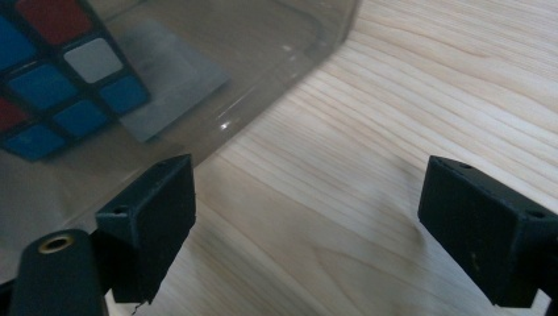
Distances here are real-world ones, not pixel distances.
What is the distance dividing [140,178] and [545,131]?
0.16 meters

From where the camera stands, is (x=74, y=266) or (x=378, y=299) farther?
(x=378, y=299)

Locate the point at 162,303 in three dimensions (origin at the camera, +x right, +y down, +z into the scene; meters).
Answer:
(-0.038, 0.048, 0.094)

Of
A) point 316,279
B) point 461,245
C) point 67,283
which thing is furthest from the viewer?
point 316,279

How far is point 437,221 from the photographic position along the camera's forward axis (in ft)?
0.27

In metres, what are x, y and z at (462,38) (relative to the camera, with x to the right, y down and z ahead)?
(0.097, -0.063, 0.150)

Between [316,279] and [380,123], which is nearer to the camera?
[316,279]

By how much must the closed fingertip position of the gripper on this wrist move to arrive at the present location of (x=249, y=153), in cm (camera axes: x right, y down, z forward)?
(-2.1, -0.8, 0.8)

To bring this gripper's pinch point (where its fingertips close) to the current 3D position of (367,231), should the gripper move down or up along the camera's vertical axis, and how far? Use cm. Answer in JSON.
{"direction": "down", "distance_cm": 2.0}

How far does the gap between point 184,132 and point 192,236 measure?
0.04 m

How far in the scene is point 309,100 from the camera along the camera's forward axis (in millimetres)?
133

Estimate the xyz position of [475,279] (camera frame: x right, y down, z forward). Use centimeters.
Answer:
(4.9, 3.0, 7.0)

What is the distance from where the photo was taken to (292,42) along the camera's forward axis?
147 millimetres

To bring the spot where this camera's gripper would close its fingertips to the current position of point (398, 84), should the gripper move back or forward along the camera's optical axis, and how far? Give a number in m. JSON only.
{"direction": "forward", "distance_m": 0.023}

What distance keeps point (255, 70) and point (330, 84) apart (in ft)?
0.12

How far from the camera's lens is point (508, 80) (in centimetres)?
13.5

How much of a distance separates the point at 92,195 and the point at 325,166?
87mm

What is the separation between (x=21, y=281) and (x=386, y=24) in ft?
0.58

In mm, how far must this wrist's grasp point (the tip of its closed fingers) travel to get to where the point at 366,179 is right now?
26

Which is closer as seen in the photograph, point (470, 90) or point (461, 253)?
point (461, 253)

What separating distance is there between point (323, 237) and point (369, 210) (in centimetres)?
2.1

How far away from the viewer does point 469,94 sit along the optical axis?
0.13 meters

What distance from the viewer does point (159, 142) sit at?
0.11 metres

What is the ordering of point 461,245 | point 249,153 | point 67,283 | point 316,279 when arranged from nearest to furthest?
point 67,283 < point 461,245 < point 316,279 < point 249,153

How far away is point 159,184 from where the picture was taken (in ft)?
0.23

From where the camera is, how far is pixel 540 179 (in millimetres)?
111

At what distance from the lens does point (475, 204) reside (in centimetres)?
6.9
